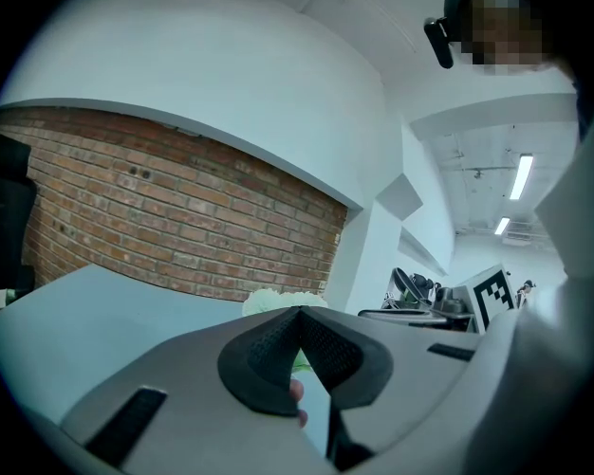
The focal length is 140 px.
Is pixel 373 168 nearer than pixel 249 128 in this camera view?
No

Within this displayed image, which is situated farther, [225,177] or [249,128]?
[225,177]

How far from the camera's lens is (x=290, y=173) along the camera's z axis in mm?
642

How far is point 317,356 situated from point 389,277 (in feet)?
3.461

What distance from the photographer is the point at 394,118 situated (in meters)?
0.683

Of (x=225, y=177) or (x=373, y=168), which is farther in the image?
(x=373, y=168)

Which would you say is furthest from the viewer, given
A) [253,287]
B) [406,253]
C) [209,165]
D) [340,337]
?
[406,253]

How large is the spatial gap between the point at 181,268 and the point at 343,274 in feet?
2.680

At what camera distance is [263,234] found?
0.667 m

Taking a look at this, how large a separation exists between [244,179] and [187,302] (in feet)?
1.880

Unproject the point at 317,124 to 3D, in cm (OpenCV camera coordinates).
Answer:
(9.9, -55.3, 59.0)

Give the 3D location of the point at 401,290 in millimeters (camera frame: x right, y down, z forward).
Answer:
(969, 495, 1111)

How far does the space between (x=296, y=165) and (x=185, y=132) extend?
20.37 inches

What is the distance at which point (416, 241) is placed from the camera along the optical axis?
1.239 meters

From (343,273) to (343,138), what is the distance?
76.7 centimetres

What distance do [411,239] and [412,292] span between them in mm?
538

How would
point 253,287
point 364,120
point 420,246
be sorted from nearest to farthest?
point 253,287, point 364,120, point 420,246

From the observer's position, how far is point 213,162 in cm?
52.5

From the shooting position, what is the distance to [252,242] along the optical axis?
64.6 cm

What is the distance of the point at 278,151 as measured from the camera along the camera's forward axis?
519 millimetres

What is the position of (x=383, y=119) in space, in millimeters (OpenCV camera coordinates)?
(625, -848, 761)

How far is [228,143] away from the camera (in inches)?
19.39

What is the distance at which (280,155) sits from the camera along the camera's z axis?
1.725 ft
